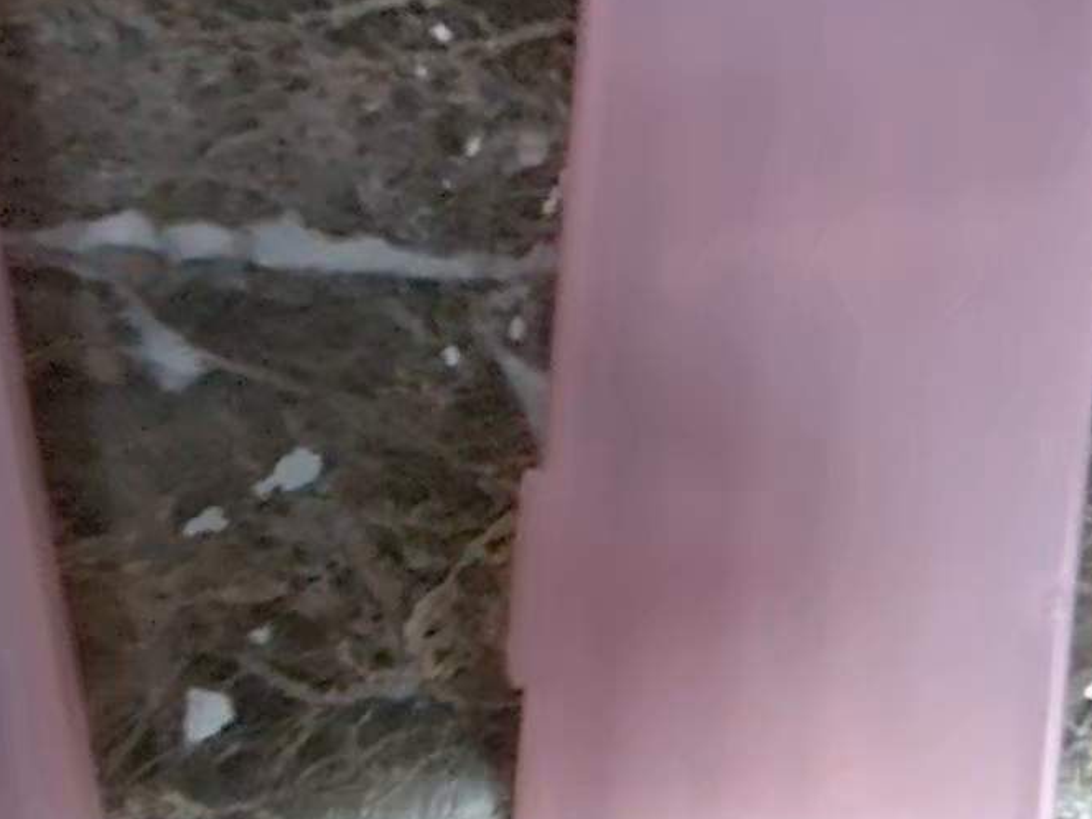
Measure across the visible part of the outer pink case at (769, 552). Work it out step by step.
Real size ~ 8.1 cm
Edge pixels: (521, 528), (1071, 582)
Size in the image = sqrt((1071 - 521)**2 + (582 - 528)**2) = 553 px
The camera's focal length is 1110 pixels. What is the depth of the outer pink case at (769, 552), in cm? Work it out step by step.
Depth = focal length * real size / size in the image = 1110 * 8.1 / 553 = 16.3 cm
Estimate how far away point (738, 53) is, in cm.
14.8
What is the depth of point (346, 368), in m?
0.14
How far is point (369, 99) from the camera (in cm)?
14.3
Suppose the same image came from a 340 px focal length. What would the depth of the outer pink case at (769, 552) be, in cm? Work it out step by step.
Depth = focal length * real size / size in the image = 340 * 8.1 / 553 = 5.0 cm
